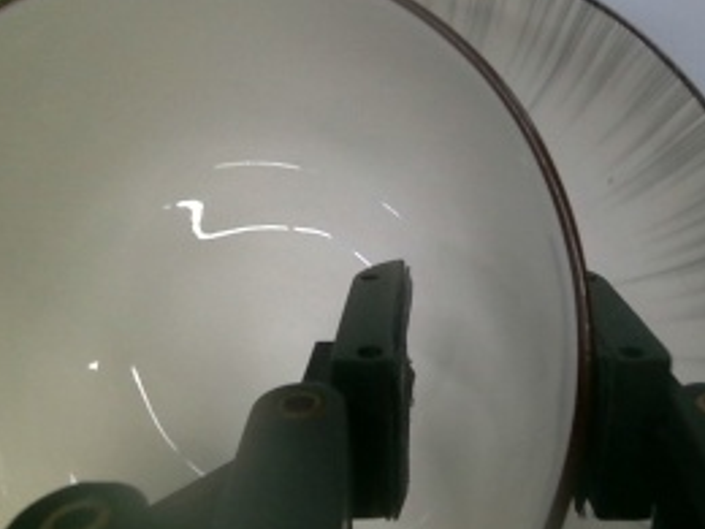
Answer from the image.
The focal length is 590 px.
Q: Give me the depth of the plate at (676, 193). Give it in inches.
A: 4.6 in.
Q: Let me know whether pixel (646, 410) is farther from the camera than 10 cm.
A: Nope.
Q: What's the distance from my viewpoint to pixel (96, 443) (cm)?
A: 13.5 cm.
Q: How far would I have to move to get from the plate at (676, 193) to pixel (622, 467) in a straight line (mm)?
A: 74 mm.
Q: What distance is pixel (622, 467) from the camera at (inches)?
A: 2.6 in.
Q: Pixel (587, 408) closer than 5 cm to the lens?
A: Nope.
